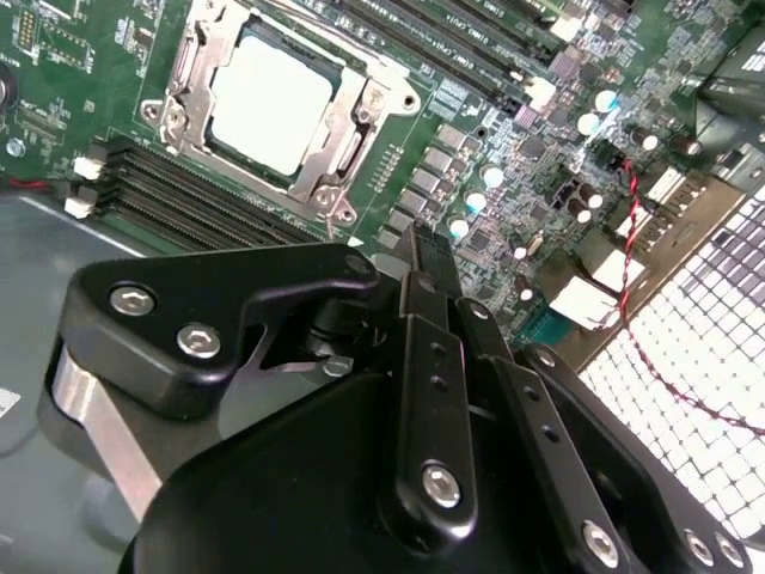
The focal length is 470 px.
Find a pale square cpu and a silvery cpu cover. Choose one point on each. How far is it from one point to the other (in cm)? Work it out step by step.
Pale square cpu: at (270, 102), depth ≈ 18.6 cm
Silvery cpu cover: at (359, 116), depth ≈ 19.1 cm
Offset in the image plane ≈ 3.5 cm
Depth offset = 19.1 - 18.6 = 0.5 cm
Total distance = √(offset in the image plane² + depth offset²) = √(3.5² + 0.5²) = 3.5 cm
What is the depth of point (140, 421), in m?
0.068
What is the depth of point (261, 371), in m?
0.103
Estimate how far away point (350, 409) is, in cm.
7.9
